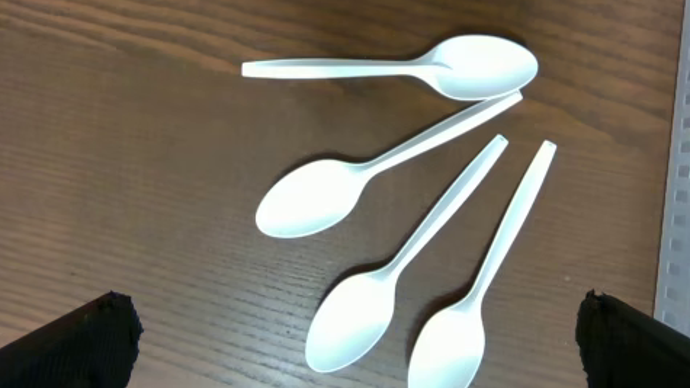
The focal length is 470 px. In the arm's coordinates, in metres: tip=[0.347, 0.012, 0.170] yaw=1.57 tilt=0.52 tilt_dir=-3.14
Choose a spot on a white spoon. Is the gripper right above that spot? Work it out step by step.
White spoon: pixel (480, 66)
Where the gripper would land: (350, 229)
Error right in the image: about 0.073 m
Error up in the image: about 0.094 m
Image right, in the arm's axes = (cos(yaw), sin(yaw)) = (cos(1.57), sin(1.57)) = (0.001, 1.000)
Image up, in the arm's axes = (-sin(yaw), cos(yaw)) = (-1.000, 0.001)
Move = error right * image right + error up * image up = 0.073 * (0.001, 1.000) + 0.094 * (-1.000, 0.001) = (-0.094, 0.073) m
Goal = tip + move = (0.347, 0.012) + (-0.094, 0.073) = (0.253, 0.085) m
Distance to move = sqrt((-0.094)^2 + 0.073^2) = 0.119 m
Lined up (within 0.02 m)? 0.119 >= 0.02, so no
